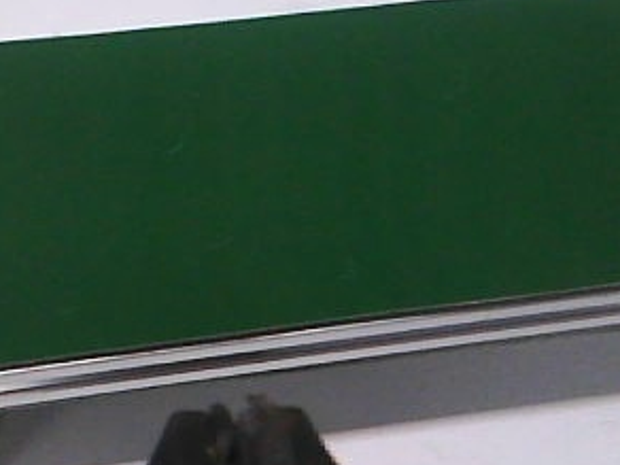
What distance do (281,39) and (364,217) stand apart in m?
0.094

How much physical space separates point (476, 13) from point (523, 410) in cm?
15.9

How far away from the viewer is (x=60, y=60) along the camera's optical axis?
0.395 meters

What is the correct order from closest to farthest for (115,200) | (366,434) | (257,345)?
1. (257,345)
2. (115,200)
3. (366,434)

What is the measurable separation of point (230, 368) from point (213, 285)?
0.027m

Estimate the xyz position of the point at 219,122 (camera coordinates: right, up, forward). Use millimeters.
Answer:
(-33, 41, 380)

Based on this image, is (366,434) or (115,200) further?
(366,434)

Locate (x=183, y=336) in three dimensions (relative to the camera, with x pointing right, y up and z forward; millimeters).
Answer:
(-39, -32, 321)

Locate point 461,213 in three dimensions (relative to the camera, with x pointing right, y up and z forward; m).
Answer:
(0.052, 0.007, 0.361)

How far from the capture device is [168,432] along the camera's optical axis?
11.2cm

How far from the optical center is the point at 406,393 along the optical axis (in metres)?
0.396

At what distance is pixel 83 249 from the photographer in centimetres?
33.9

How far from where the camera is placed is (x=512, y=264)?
13.70 inches

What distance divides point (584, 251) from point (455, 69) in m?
0.094

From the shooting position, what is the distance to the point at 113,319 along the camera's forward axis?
1.058 ft

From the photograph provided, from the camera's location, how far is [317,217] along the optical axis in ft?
1.167

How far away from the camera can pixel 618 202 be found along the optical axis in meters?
0.369

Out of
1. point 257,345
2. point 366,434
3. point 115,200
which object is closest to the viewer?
point 257,345

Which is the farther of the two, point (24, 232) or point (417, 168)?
point (417, 168)

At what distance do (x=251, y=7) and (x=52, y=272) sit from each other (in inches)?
9.50

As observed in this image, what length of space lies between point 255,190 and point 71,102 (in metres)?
0.080

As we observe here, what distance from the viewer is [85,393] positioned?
1.065 ft

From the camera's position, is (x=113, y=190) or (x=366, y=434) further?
(x=366, y=434)
